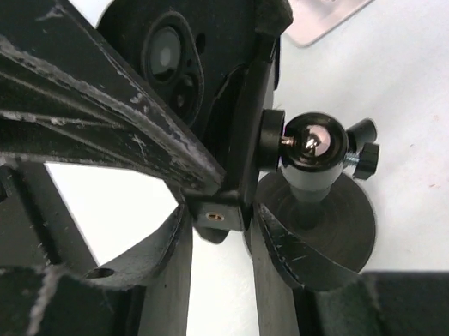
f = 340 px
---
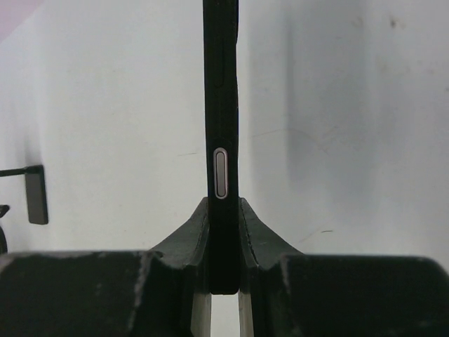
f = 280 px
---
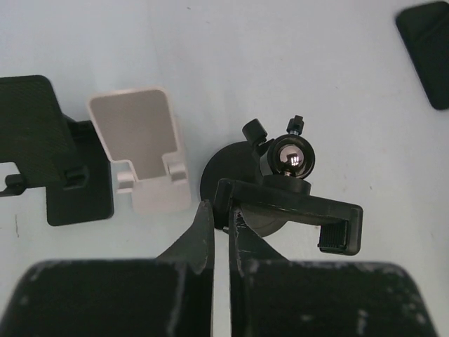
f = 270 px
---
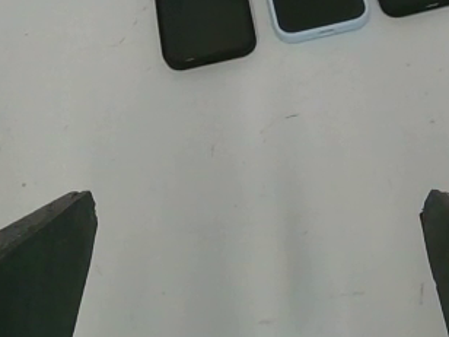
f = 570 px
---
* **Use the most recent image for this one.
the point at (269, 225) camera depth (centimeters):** 40
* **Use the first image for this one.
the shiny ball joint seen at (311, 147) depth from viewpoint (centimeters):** 14
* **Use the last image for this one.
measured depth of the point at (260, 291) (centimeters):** 39
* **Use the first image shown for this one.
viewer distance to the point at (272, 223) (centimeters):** 12
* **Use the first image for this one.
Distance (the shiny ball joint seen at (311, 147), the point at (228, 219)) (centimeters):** 5
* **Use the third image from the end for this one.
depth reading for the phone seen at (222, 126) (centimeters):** 10
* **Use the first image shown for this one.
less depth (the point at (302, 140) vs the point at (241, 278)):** point at (241, 278)
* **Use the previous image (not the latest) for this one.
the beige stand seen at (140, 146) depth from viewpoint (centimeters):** 24
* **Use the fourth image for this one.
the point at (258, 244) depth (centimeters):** 40
